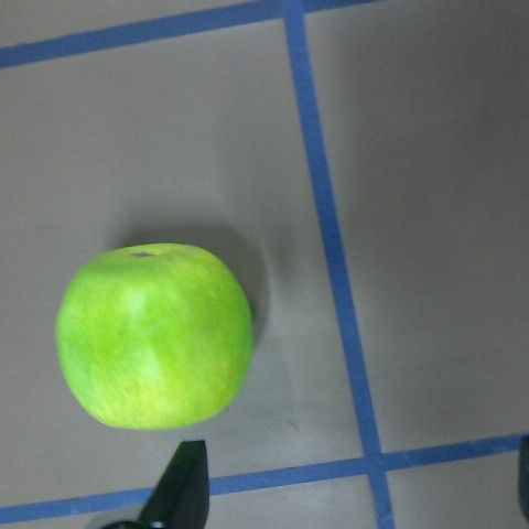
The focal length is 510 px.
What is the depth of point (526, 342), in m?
0.268
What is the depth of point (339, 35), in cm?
24.6
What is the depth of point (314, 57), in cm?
24.8
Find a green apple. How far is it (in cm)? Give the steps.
Pixel: (153, 336)
Edge pixels: (56, 348), (251, 326)
Size in pixels = sqrt((251 - 56)^2 + (348 - 326)^2) = 196 px
True size ≈ 8.1 cm
Depth = focal length * true size / size in pixels = 510 * 8.1 / 196 = 21.1 cm
